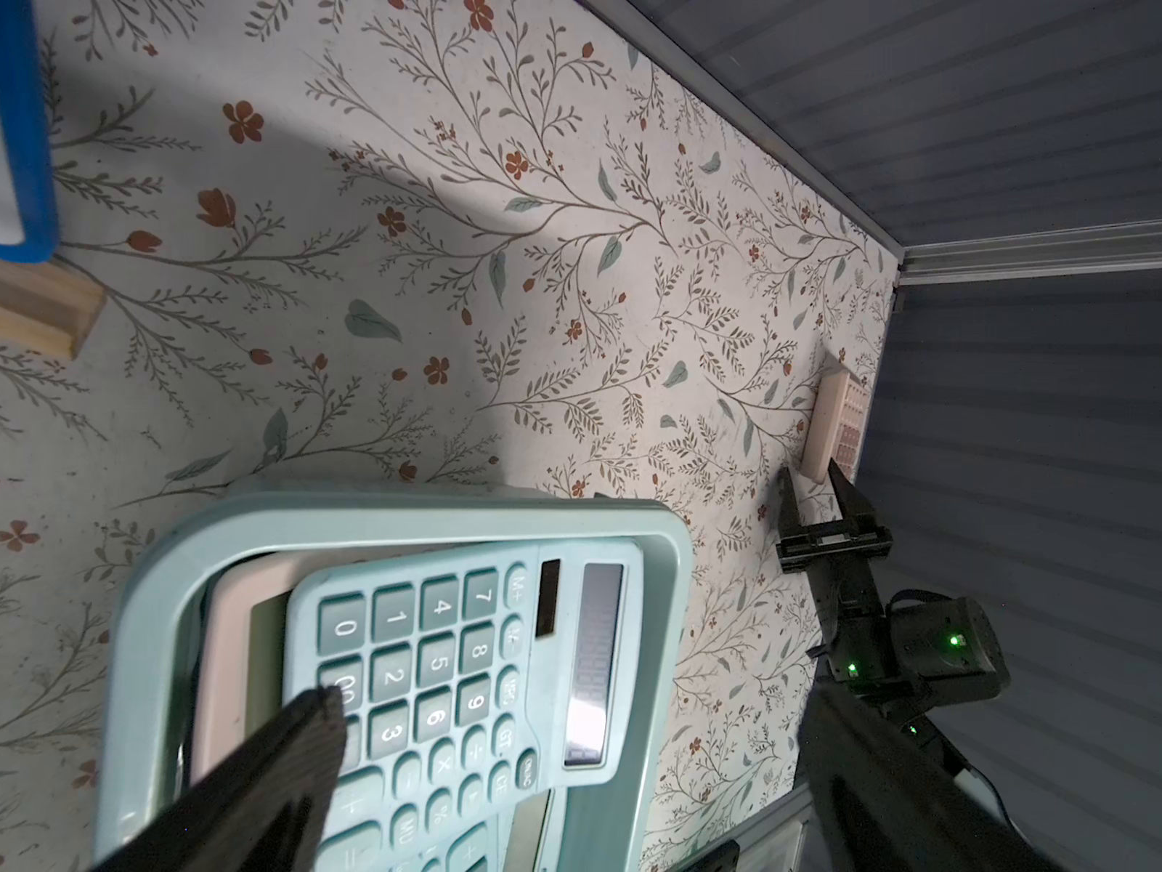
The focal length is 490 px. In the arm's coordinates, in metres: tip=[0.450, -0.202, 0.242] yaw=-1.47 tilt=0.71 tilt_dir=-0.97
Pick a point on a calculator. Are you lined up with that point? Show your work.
Calculator: pixel (476, 646)
Going straight down, the gripper lands at: (394, 550)
Error right in the picture: about 0.028 m
Error up in the picture: about -0.041 m
Picture right, in the arm's axes = (cos(yaw), sin(yaw)) = (cos(-1.47), sin(-1.47)) = (0.101, -0.995)
Picture up, in the arm's axes = (-sin(yaw), cos(yaw)) = (0.995, 0.101)
Move = error right * picture right + error up * picture up = 0.028 * (0.101, -0.995) + (-0.041) * (0.995, 0.101) = (-0.038, -0.032) m
Goal = tip + move = (0.450, -0.202) + (-0.038, -0.032) = (0.412, -0.234) m
Length of the move = sqrt((-0.038)^2 + (-0.032)^2) = 0.050 m
Lined up (within 0.02 m)? 0.050 >= 0.02, so no
